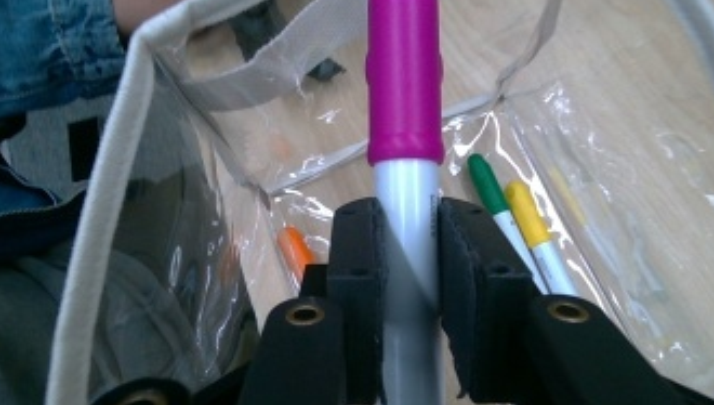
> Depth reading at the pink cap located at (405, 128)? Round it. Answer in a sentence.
By my estimate, the pink cap located at (405, 128) is 0.10 metres from the camera.
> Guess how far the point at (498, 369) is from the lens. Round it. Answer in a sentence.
The camera sees the point at (498, 369) at a depth of 0.07 metres.
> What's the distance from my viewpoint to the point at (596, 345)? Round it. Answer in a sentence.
Seen from the camera, the point at (596, 345) lies at a depth of 0.06 metres.
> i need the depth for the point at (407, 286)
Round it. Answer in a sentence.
The point at (407, 286) appears at a camera distance of 0.10 metres.
